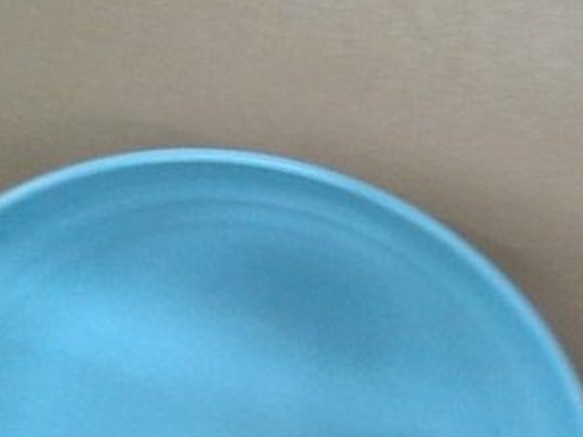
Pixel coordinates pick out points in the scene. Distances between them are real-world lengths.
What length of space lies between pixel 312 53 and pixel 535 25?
56 mm

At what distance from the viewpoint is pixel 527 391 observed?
192 millimetres

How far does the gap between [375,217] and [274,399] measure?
0.196 feet

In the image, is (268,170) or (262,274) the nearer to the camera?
(268,170)

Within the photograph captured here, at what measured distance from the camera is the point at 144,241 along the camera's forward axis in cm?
20.7

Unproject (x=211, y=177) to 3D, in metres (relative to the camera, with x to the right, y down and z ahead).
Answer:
(-0.019, -0.010, 0.192)

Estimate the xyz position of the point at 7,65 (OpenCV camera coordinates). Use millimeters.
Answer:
(-72, -39, 213)

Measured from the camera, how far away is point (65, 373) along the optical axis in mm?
218

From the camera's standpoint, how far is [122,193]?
198 mm

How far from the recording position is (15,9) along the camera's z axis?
21.1 cm

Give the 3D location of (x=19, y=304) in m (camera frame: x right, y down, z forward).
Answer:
(-0.070, 0.023, 0.212)

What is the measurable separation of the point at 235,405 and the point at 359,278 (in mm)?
50

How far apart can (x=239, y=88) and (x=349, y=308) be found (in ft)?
0.21

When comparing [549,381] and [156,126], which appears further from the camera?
[156,126]

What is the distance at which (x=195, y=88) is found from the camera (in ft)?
0.68

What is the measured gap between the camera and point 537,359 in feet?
0.61

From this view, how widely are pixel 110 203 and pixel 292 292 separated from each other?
50 mm

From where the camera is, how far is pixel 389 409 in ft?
0.68

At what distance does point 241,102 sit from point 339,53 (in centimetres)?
2.8

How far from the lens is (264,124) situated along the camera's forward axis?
0.679 ft
